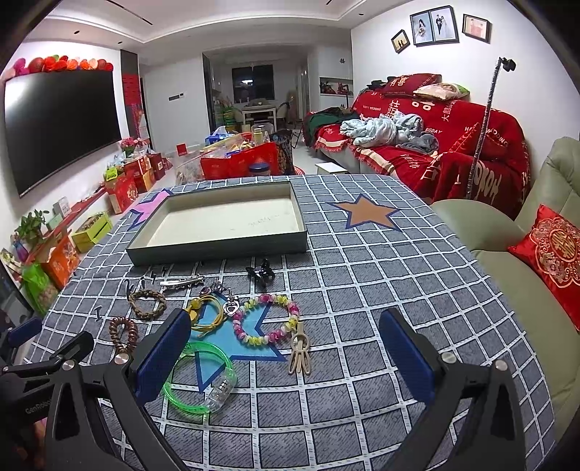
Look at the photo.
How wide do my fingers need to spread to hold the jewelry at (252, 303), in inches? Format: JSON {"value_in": 2.8}
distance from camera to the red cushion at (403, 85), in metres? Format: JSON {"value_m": 1.453}
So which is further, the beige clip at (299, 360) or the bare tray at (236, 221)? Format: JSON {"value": "bare tray"}
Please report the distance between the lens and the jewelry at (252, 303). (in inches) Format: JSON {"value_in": 9.6}
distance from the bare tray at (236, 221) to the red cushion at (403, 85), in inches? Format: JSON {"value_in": 85.8}
